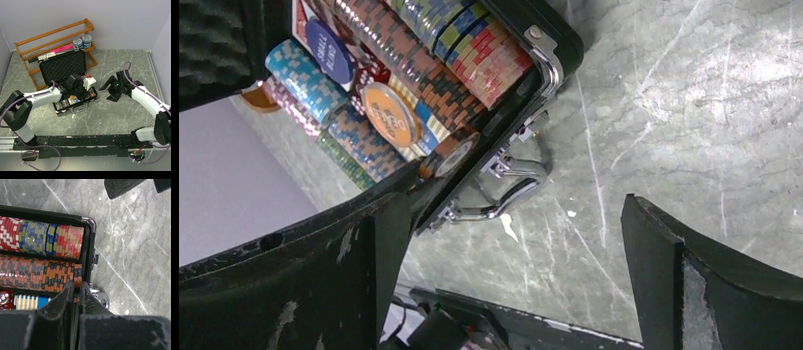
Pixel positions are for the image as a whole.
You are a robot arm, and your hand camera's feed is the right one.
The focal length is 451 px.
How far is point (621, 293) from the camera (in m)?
0.336
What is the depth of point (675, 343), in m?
0.093
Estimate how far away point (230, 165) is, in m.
0.691
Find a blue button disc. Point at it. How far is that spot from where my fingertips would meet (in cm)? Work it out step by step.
Where the fingertips would meet: pixel (515, 202), depth: about 14.9 cm
Blue button disc: pixel (330, 55), depth: about 30.9 cm
Ahead = object depth - fingertip depth = 30.9 - 14.9 = 16.0 cm
Right of the fingertips: about -13.4 cm
Down from the fingertips: about -8.1 cm
Distance = sqrt(ahead^2 + right^2 + down^2) = sqrt(16.0^2 + (-13.4)^2 + (-8.1)^2) = 22.4 cm
